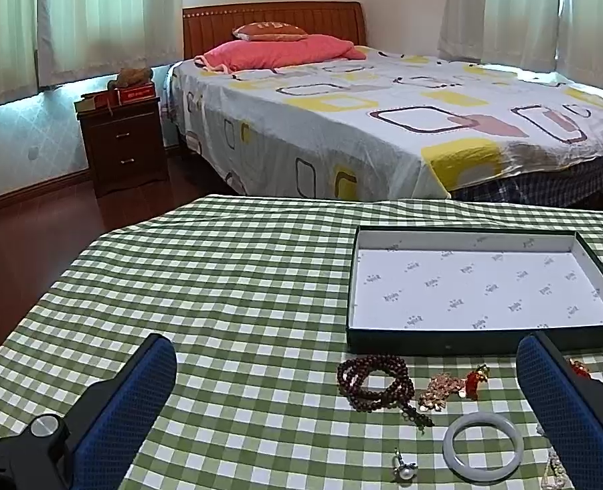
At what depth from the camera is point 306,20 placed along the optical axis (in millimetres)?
2595

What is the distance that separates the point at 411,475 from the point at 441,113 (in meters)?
0.94

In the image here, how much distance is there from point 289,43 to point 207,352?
7.128 ft

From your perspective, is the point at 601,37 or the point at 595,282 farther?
the point at 601,37

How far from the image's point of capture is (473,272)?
0.51m

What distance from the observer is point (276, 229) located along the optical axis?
2.123 ft

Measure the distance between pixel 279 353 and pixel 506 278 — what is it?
0.31 meters

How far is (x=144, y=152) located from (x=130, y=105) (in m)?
0.28

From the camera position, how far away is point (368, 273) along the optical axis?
0.53 meters

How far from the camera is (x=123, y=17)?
1992 millimetres

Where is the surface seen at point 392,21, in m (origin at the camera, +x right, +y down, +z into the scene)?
(0.614, -1.582, 2.562)

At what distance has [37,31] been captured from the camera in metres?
1.72

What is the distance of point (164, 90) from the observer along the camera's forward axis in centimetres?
230.5

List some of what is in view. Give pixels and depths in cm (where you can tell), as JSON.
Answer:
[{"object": "bed", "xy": [387, 119], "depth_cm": 92.9}, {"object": "small pearl ring", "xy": [403, 467]}, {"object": "nightstand", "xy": [122, 142], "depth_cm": 205.7}, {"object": "shallow dark green tray", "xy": [488, 344], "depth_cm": 37.5}, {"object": "white bangle", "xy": [483, 454]}, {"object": "brown bead bracelet", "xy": [374, 383]}]

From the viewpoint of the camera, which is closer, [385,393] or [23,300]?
[385,393]

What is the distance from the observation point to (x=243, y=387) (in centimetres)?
38.0

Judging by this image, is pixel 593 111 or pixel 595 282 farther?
pixel 593 111

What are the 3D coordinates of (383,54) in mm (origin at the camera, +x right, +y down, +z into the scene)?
(532, -1277, 2523)
